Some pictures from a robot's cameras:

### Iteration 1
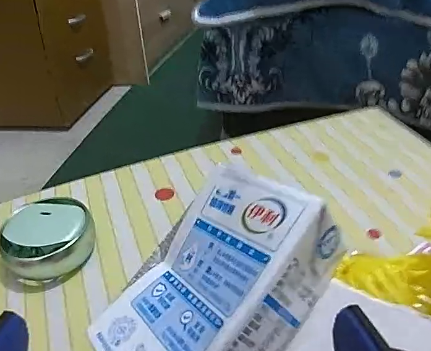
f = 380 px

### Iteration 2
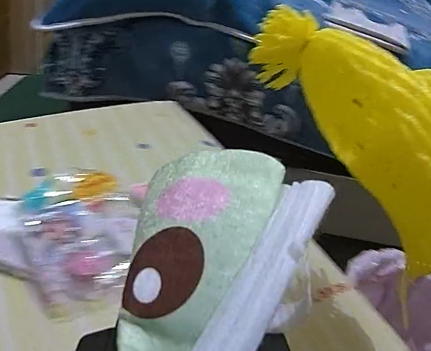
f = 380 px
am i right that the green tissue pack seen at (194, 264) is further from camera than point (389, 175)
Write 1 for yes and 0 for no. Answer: 0
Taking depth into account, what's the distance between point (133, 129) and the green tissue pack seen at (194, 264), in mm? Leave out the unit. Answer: 376
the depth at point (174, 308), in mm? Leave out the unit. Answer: 86
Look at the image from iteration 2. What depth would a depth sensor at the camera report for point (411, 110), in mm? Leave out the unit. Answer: 160
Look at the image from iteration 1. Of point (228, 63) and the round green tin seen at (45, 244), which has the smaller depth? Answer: round green tin seen at (45, 244)
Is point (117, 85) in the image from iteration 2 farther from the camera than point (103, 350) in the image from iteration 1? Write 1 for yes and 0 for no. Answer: 1
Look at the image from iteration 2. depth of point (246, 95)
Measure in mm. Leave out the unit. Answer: 625
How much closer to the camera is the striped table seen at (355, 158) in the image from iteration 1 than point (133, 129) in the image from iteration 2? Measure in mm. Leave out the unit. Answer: 123
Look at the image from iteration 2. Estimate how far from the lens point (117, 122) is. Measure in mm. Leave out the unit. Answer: 456
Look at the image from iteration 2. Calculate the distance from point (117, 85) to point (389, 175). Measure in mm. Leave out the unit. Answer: 540
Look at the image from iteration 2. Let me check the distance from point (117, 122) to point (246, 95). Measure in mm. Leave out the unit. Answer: 250
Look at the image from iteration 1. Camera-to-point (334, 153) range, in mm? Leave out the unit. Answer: 331
